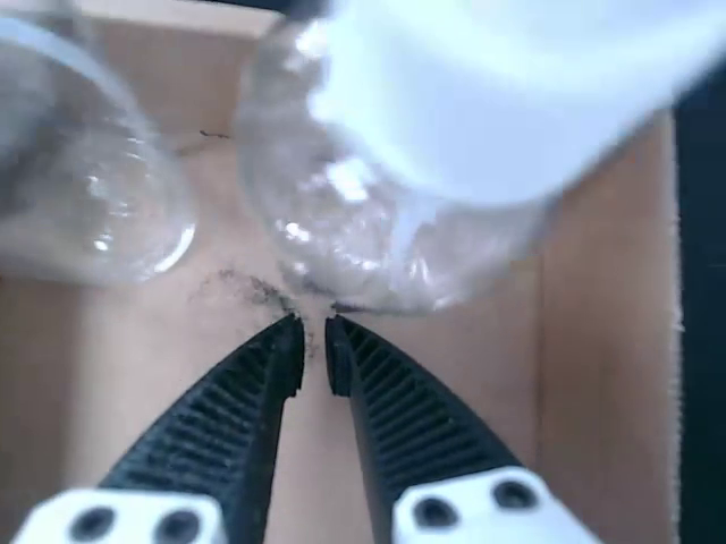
Operator: How far away does point column 503, row 304 sit from the point where this was shot?
Robot: 14.3 cm
Operator: How far does the camera sit from point column 84, row 228?
Robot: 13.0 cm
Operator: Distance of point column 700, row 417 from camera < 7 cm? True or false?
Robot: False
Operator: What is the depth value of point column 152, row 357?
Robot: 13.2 cm
Operator: Distance from point column 199, row 176 to point column 503, row 304?
Robot: 8.9 cm
Operator: what is distance of point column 639, row 285 to the camera
Robot: 10.9 cm
Operator: Can you tell how far point column 199, row 176 is from the camera?
Robot: 13.5 cm
